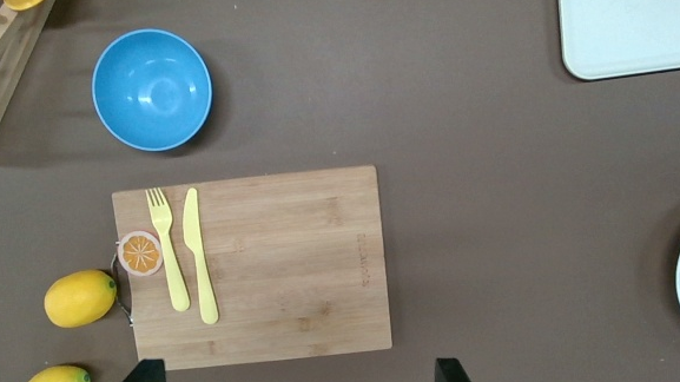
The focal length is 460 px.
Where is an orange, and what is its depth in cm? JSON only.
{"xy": [139, 249], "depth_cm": 57.0}
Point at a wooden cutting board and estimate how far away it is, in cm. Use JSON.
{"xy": [294, 243], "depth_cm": 57.3}
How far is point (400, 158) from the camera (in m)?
0.576
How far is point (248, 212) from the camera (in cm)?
56.9
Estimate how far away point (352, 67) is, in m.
0.564
